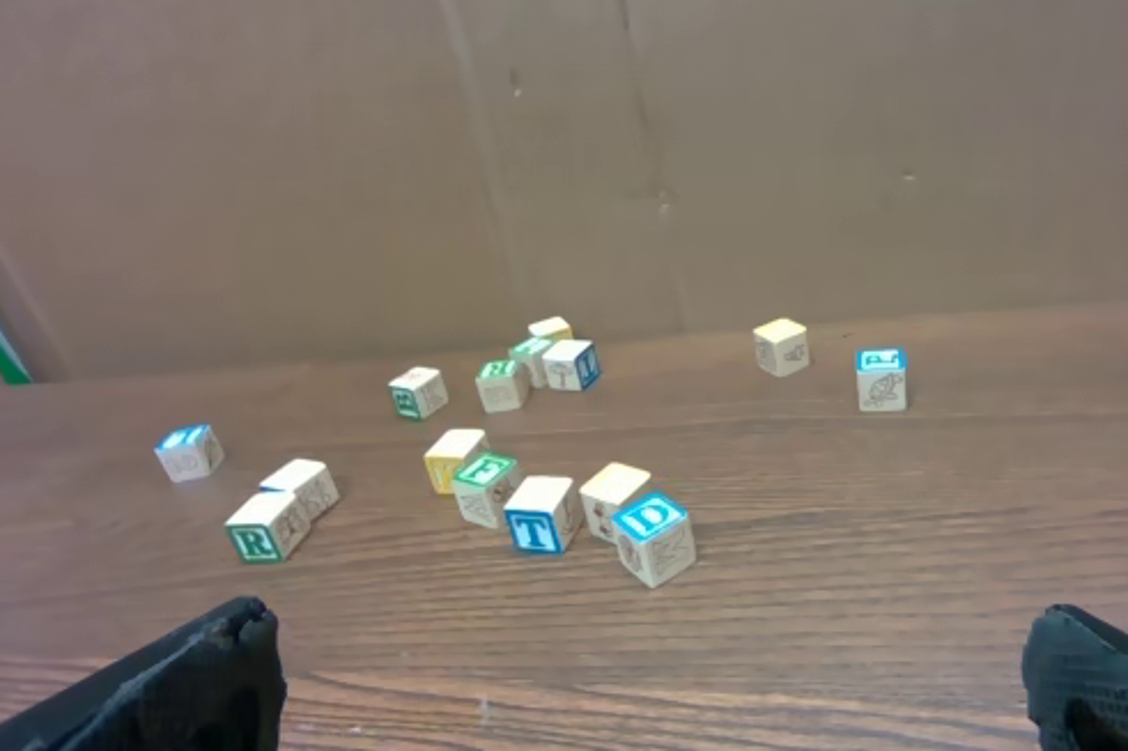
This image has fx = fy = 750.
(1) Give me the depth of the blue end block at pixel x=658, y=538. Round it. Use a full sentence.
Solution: Measured from the camera, the blue end block at pixel x=658, y=538 is 0.36 metres away.
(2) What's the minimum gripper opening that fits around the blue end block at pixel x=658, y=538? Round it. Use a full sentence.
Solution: The physical width of the blue end block at pixel x=658, y=538 comes out to 0.04 metres.
